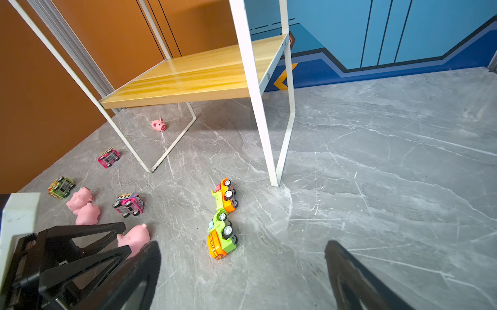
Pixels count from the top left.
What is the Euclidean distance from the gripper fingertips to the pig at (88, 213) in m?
0.365
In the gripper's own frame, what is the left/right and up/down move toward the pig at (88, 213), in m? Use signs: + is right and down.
-0.278, 0.155
